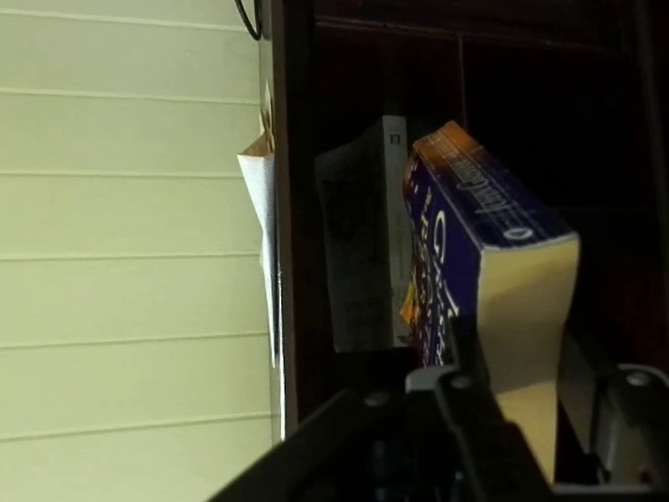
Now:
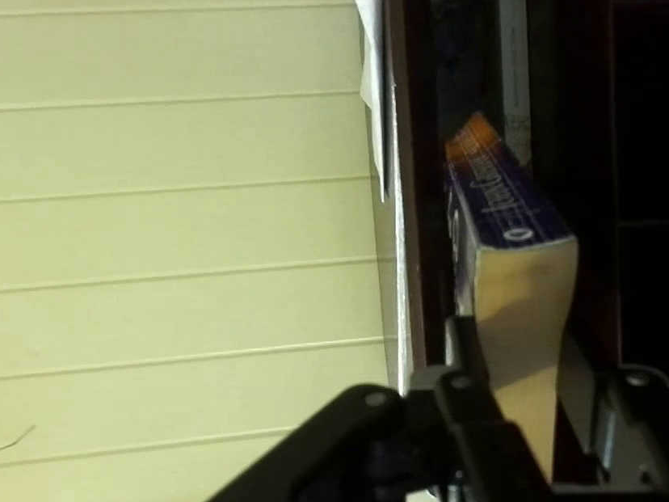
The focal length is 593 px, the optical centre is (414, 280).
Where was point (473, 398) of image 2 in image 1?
on the gripper
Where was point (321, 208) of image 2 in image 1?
[218, 364]
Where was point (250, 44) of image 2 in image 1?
[159, 208]
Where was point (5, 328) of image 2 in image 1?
out of view
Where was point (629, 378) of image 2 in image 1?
on the gripper
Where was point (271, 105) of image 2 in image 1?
[174, 264]
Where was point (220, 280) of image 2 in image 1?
[104, 440]
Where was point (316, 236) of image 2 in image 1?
[211, 392]
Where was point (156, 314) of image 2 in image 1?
[27, 478]
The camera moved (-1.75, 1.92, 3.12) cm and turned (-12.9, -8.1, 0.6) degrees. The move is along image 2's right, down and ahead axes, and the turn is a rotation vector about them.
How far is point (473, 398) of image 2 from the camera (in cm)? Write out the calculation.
In image 1: it moves with the camera, so can't triangulate
Depth by eye: about 12.1 cm
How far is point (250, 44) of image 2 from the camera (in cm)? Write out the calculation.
In image 1: (159, 208)
Lens distortion: small
With the camera's turn undone = (159, 208) rotated by (12.9, 8.1, -0.6) degrees = (242, 76)
Disparity in y = 76 - 44 = 32 px
Pixels from centre = 76 - 280 = -204 px
Depth = (focal length * move down - pixels from centre * move ahead) / disparity = (593 * 1.92 - (-204) * 3.12) / 32 = (1138.56 - (-636.48)) / 32 = 1775.04 / 32 = 55.5 cm
